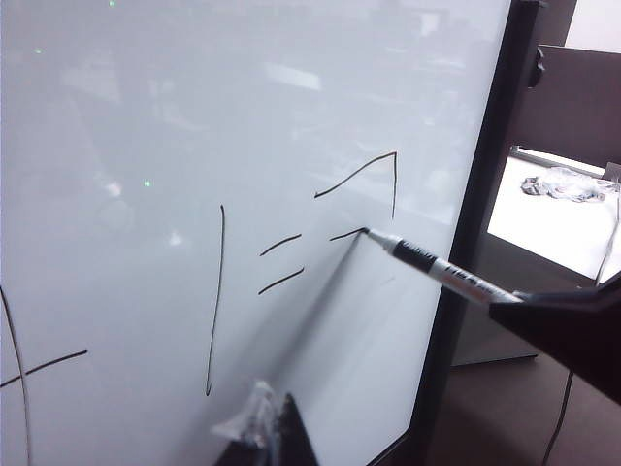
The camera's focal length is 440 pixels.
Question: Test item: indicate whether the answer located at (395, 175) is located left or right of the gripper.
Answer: right

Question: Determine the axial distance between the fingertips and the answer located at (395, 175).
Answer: 248 mm

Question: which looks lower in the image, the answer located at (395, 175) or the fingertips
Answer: the fingertips

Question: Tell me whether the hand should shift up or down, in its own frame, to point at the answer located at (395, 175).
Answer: down

